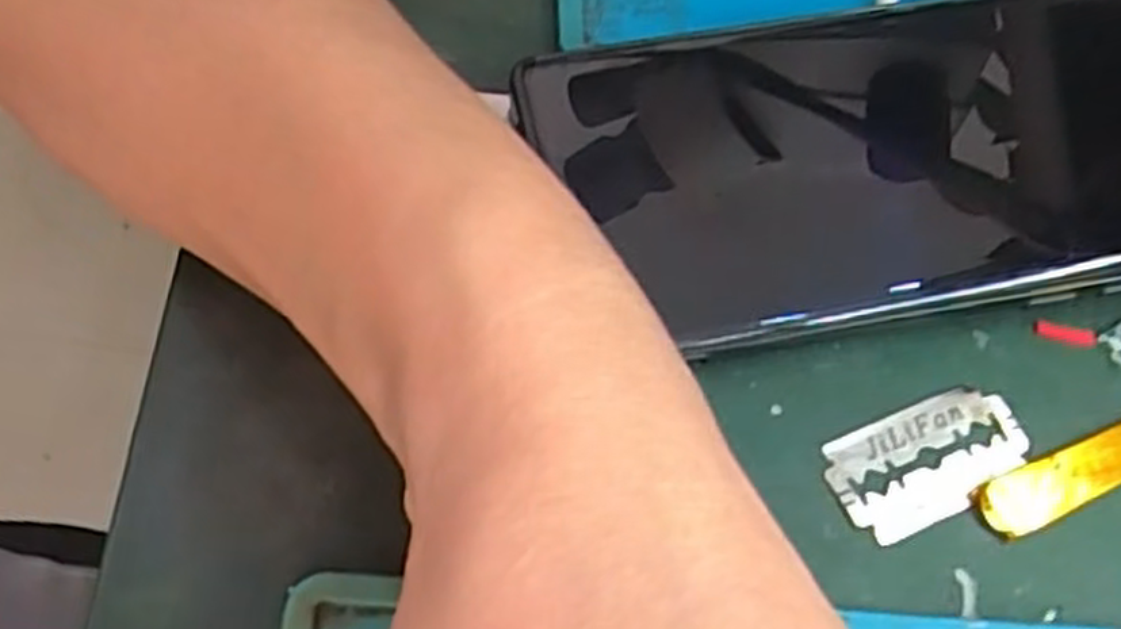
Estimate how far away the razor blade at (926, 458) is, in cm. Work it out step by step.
Edge pixels: (839, 505), (1017, 419)
Real span ≈ 3.9 cm
Span in pixels = sqrt((1017 - 839)^2 + (505 - 419)^2) = 198 px
Focal length ≈ 1040 px
Depth = focal length * real span / span in pixels = 1040 * 3.9 / 198 = 20.5 cm
